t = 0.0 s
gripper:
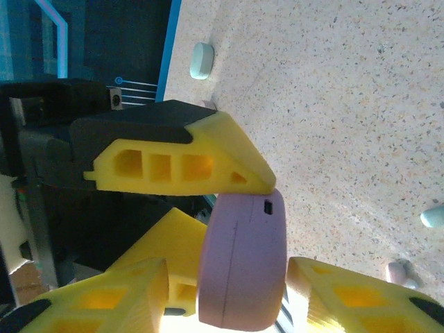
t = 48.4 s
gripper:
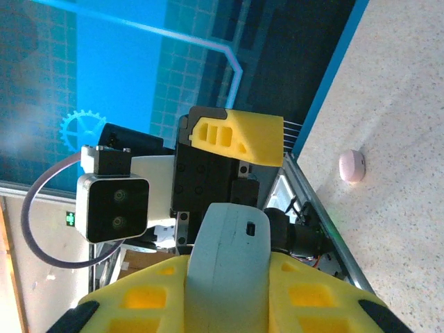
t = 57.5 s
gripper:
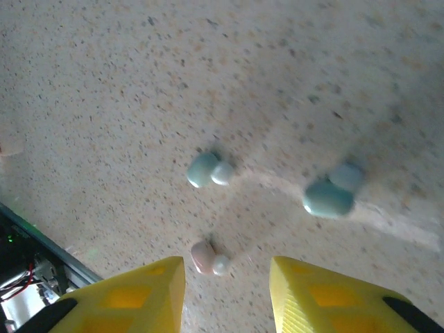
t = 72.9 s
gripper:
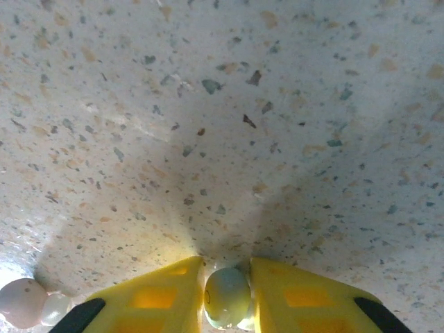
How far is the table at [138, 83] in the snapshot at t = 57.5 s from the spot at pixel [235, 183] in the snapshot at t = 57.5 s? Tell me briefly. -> My estimate is 8.6 cm.
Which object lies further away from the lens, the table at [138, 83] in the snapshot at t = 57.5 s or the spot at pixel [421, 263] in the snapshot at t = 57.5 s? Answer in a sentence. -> The table at [138, 83] in the snapshot at t = 57.5 s lies farther out.
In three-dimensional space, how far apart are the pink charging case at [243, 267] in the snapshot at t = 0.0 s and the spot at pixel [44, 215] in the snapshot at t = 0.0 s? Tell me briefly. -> roughly 7.6 cm
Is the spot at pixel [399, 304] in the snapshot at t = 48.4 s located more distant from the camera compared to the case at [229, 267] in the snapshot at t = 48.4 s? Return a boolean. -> true
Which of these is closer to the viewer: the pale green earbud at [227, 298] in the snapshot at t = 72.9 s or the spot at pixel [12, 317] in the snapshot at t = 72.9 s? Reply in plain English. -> The pale green earbud at [227, 298] in the snapshot at t = 72.9 s, by the look of it.
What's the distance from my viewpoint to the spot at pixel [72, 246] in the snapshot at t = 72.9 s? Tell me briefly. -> That's 9.9 cm.
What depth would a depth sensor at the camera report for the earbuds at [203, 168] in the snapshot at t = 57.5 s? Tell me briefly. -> Approximately 14.6 cm.
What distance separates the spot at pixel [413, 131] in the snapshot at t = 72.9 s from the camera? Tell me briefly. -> About 6.0 cm.
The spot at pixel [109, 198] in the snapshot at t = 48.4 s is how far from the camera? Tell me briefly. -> Close to 16.8 cm.
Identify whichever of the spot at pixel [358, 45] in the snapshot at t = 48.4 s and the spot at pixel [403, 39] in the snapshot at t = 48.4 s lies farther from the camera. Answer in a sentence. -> The spot at pixel [358, 45] in the snapshot at t = 48.4 s sits farther back.
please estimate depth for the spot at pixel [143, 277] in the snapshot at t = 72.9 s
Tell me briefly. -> 7.4 cm or so.
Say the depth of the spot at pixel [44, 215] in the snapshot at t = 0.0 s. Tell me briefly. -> Depth: 10.0 cm.
